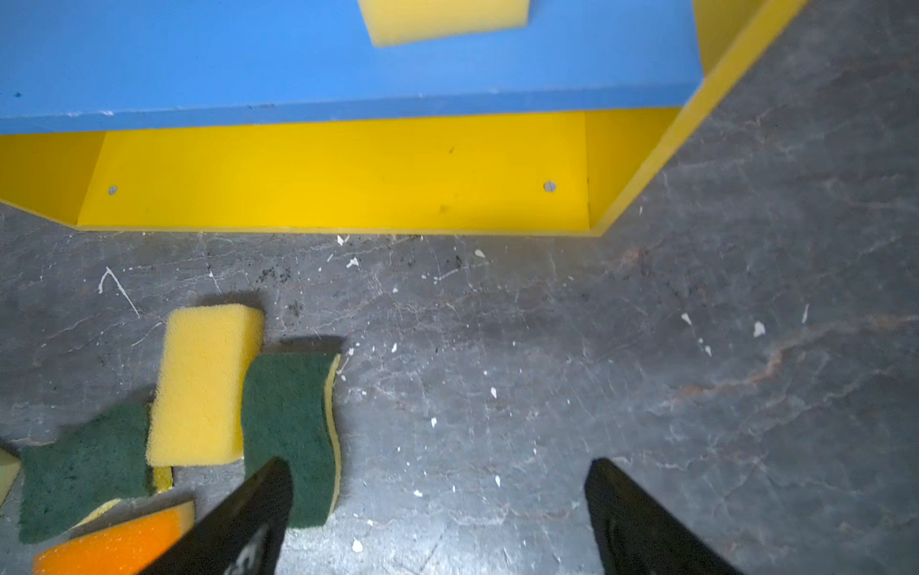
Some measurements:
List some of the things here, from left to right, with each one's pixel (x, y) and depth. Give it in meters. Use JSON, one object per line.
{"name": "green scouring sponge", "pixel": [103, 462], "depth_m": 0.250}
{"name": "yellow sponge", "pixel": [208, 352], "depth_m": 0.256}
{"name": "blue and yellow shelf", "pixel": [244, 115], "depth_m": 0.160}
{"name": "green scouring sponge", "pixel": [286, 411], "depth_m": 0.236}

